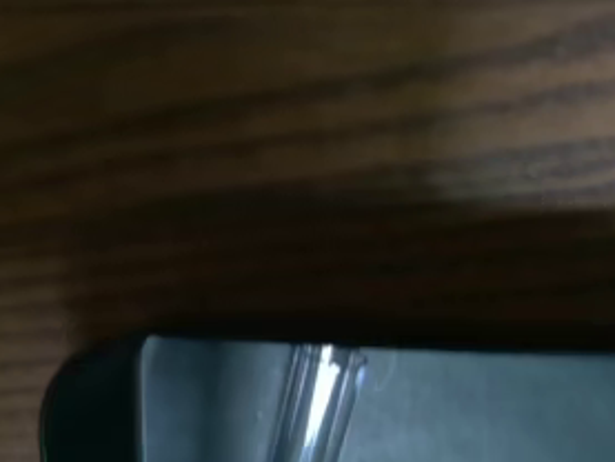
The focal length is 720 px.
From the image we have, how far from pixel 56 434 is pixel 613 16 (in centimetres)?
16.4

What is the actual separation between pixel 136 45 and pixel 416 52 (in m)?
0.064

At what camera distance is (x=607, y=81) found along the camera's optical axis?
17.2 centimetres

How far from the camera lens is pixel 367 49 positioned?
0.557 feet

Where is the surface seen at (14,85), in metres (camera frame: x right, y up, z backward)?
(-0.071, 0.036, -0.169)

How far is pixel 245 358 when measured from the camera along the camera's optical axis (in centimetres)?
17.4

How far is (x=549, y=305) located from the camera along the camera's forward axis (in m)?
0.177

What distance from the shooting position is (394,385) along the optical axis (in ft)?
0.577

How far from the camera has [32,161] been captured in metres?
0.171

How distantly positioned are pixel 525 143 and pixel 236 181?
0.066 meters

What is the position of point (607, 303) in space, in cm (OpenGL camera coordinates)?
(6.9, -1.7, -17.8)

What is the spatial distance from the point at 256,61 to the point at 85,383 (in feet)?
0.295

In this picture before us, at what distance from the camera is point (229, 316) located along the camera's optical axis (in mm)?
177

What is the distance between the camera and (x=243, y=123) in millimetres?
171

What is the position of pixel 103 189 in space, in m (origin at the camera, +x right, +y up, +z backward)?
(-0.050, 0.010, -0.173)

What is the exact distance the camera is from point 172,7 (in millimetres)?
168

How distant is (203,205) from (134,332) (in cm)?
3.7

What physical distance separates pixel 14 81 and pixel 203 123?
0.047 m
